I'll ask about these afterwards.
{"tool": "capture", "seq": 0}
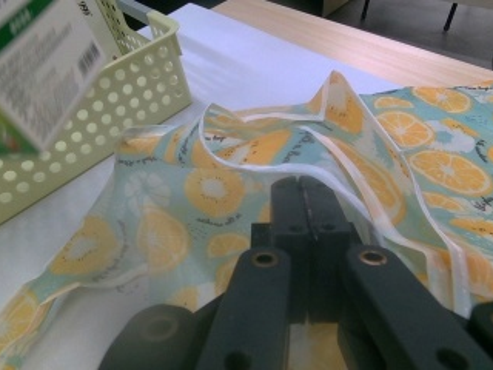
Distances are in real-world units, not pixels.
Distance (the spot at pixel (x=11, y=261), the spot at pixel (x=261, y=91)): 0.273 metres
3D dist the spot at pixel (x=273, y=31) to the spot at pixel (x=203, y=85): 0.160 metres
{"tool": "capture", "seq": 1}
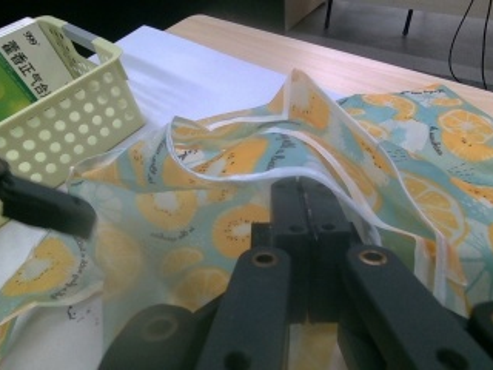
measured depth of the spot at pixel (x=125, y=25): 0.905 metres
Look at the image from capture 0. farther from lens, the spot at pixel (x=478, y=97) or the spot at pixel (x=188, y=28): the spot at pixel (x=188, y=28)
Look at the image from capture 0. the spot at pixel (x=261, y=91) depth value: 0.361 metres
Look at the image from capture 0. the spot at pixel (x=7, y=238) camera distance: 0.295 metres
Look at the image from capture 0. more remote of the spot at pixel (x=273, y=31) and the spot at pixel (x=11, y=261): the spot at pixel (x=273, y=31)
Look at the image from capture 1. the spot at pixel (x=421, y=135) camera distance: 0.279 metres
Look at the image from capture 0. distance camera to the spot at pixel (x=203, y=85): 0.388 metres
